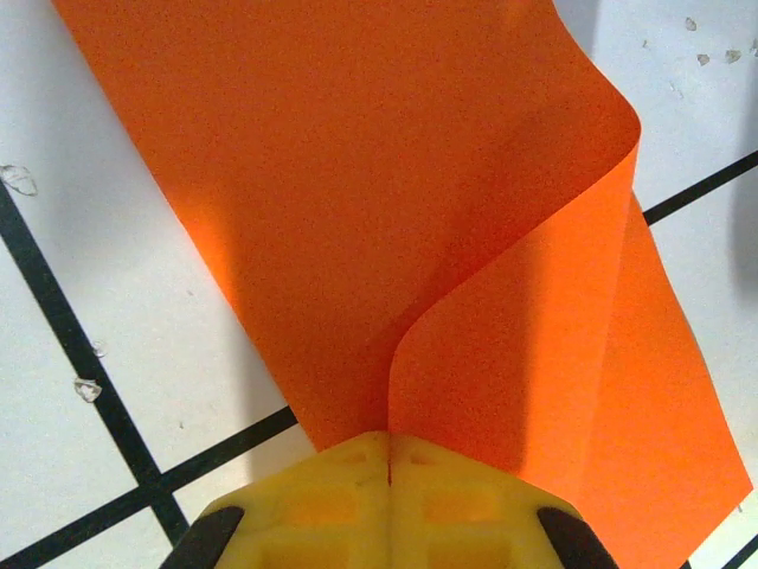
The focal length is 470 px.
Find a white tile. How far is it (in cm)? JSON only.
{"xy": [191, 378], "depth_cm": 8.3}
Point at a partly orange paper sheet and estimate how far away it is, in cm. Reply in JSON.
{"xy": [396, 178], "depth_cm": 9.6}
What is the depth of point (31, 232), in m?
0.075
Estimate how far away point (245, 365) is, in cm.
8.6
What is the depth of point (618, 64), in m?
0.116
